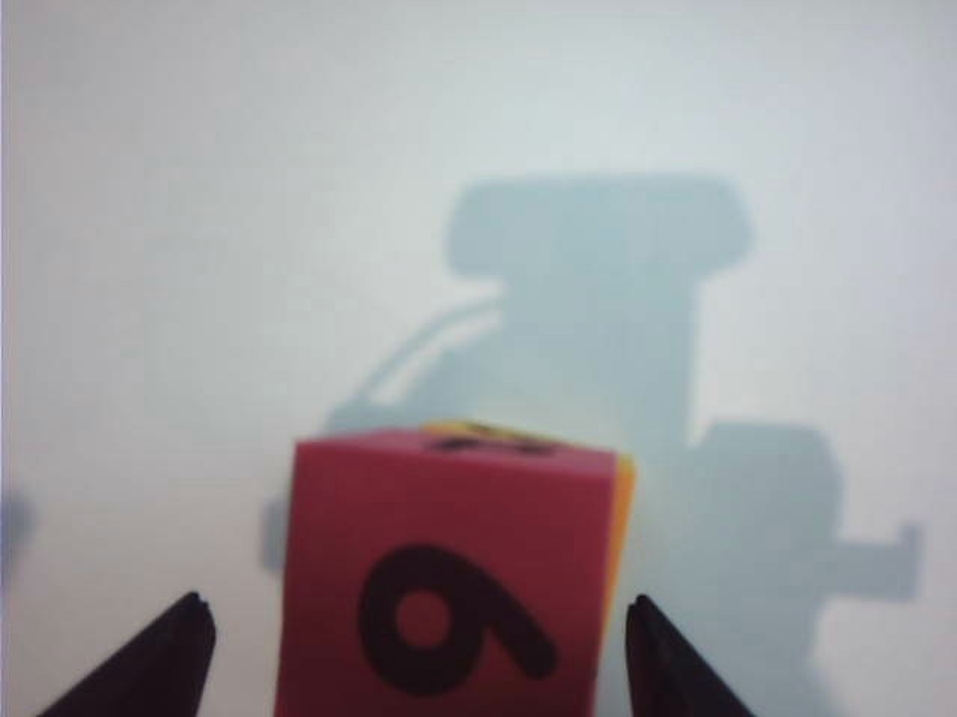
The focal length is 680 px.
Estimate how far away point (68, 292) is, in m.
0.225
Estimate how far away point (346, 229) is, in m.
0.208
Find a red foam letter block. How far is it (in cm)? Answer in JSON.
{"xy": [446, 556], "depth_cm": 9.6}
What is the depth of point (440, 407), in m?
0.201
